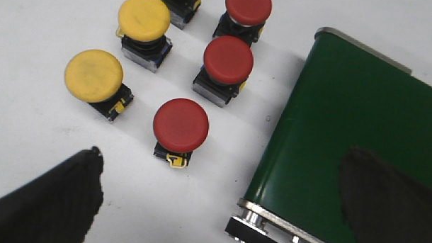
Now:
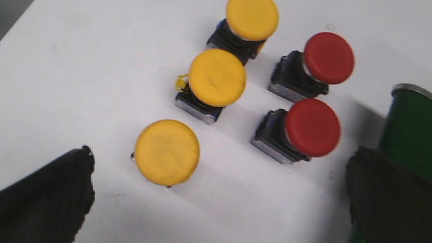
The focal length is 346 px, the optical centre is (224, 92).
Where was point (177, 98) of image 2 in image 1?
[122, 47]
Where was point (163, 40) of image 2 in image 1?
[116, 1]
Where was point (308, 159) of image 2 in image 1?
[234, 95]
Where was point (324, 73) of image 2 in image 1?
[240, 14]
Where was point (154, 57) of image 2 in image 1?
[107, 15]
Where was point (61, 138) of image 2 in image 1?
[21, 81]
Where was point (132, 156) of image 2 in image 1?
hidden
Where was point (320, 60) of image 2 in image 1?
[238, 4]
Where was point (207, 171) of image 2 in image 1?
[150, 113]
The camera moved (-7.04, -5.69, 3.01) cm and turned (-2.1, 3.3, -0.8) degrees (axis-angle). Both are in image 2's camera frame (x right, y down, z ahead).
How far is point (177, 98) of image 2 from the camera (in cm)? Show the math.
In image 1: (122, 47)
Lens distortion: small
Without the rotation = (122, 47) rotated by (2.1, -3.3, 0.8) degrees = (100, 31)
Shift in x = 100 - 177 = -77 px
Pixels from centre = 100 - 224 = -124 px
Depth = (focal length * move right - pixels from centre * move ahead) / shift = (346 * (-7.04) - (-124) * 3.01) / (-77) = (-2435.84 - (-373.24)) / (-77) = -2062.6 / (-77) = 26.8 cm
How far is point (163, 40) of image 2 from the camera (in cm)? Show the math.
In image 1: (116, 1)
Lens distortion: small
Without the rotation = (116, 1) rotated by (2.1, -3.3, 0.8) degrees = (94, -16)
Shift in x = 94 - 163 = -69 px
Pixels from centre = 94 - 224 = -130 px
Depth = (focal length * move right - pixels from centre * move ahead) / shift = (346 * (-7.04) - (-130) * 3.01) / (-69) = (-2435.84 - (-391.3)) / (-69) = -2044.54 / (-69) = 29.6 cm
